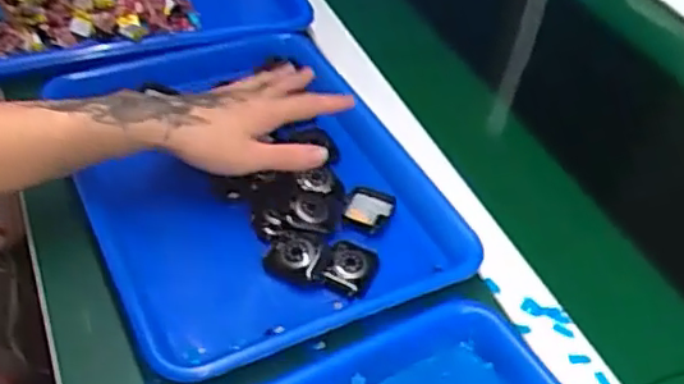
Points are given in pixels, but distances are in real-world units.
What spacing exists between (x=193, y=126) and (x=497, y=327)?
0.25m

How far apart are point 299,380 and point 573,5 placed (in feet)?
2.44

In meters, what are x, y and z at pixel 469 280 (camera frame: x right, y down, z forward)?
(0.091, 0.063, 0.555)

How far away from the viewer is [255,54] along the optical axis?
72.2cm

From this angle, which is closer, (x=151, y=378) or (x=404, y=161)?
(x=151, y=378)

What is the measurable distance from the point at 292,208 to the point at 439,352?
15.5 centimetres

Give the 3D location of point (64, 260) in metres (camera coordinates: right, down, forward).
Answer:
(-0.199, 0.049, 0.560)

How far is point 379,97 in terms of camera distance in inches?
30.74

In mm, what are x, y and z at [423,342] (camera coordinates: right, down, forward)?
(54, 99, 513)

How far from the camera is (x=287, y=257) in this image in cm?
55.1

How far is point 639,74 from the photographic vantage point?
1.07 meters

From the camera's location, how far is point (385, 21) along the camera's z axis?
1061 millimetres

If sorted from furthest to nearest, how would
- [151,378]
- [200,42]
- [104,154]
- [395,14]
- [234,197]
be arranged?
[395,14] > [200,42] > [234,197] > [104,154] > [151,378]

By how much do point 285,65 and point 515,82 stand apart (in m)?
0.56

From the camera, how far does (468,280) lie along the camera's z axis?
0.55 m

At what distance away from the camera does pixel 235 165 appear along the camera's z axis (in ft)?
1.87

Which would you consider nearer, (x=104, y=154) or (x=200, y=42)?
(x=104, y=154)

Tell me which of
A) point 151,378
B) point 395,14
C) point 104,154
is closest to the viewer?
point 151,378

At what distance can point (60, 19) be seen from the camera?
72.6 centimetres

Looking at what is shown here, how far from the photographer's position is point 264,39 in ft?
2.40

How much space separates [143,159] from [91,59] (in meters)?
0.14

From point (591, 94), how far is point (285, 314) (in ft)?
2.46

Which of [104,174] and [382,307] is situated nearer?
[382,307]
